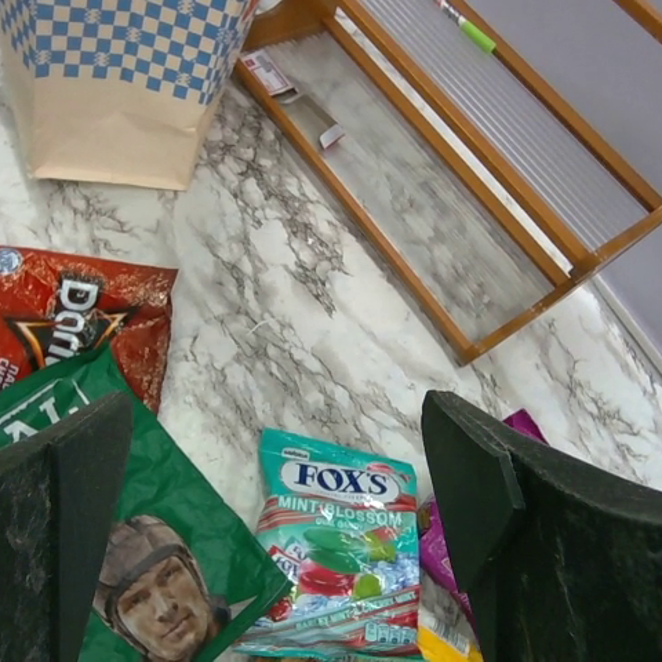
- how far away is the teal candy pack from the camera in this shot
- 41.5 cm
- How big is the sideways gap from the hand to the brown bag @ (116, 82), and which way?
- left: 14.5 cm
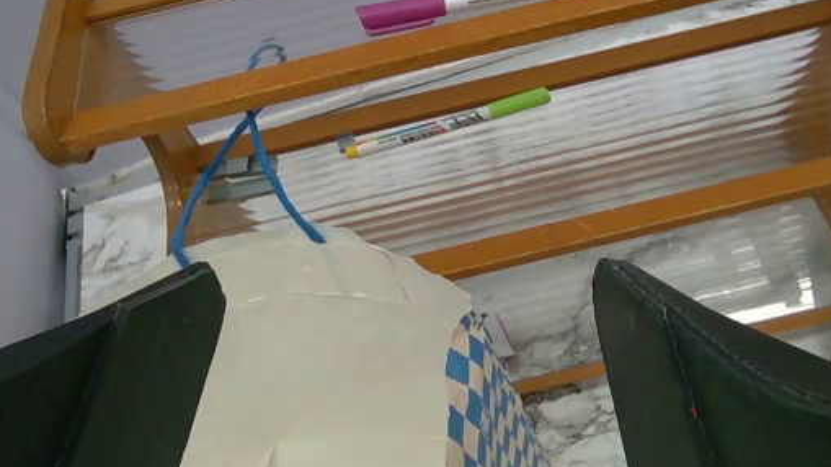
- how far away is the magenta marker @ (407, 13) from the camera in this shot
- 30.1 cm
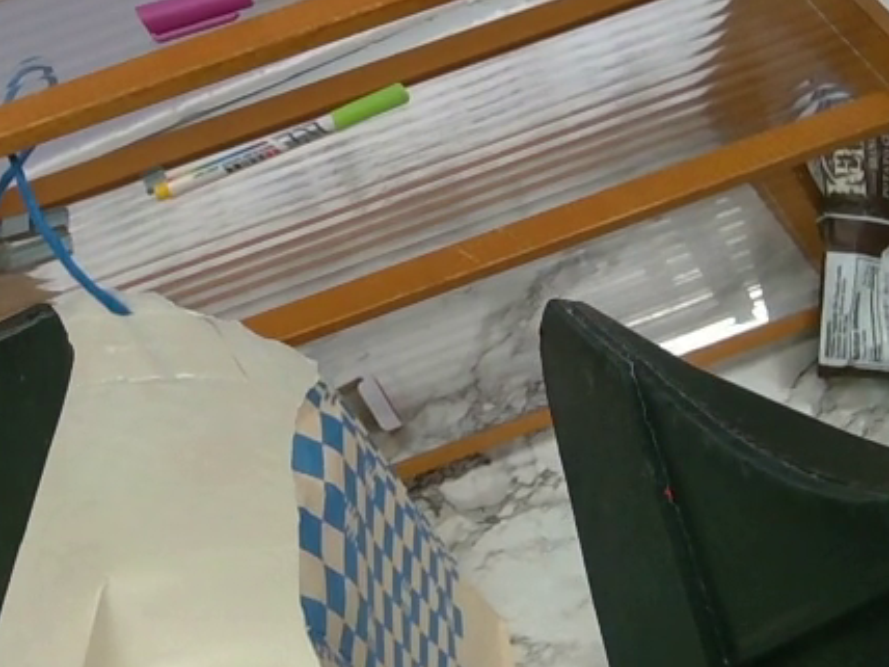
- how far away is the magenta marker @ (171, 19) from the camera in this shot
- 29.8 cm
